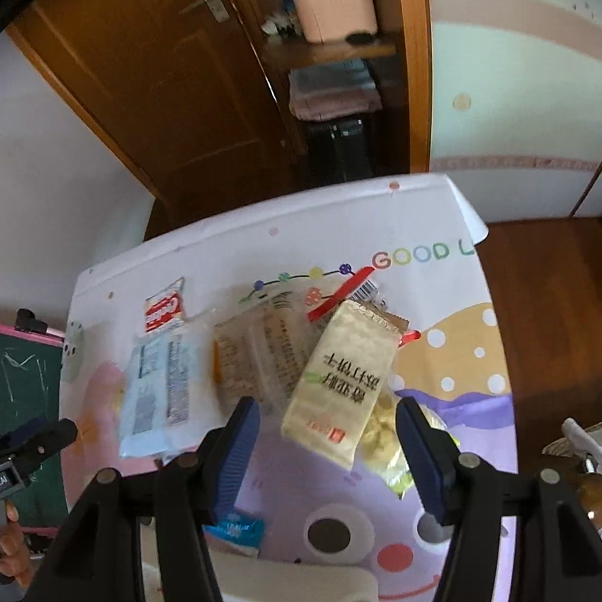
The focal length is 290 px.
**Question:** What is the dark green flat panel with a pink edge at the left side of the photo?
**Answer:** It looks like a small chalkboard or drawing board.

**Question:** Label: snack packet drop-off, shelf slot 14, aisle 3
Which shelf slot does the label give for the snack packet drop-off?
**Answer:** Slot 14

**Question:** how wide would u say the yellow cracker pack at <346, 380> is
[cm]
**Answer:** 5.8

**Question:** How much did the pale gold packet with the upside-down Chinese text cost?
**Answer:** The photo doesn't show its price, so I can't tell.

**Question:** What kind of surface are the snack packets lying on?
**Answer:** They are on a table covered with a colourful cartoon-patterned cloth.

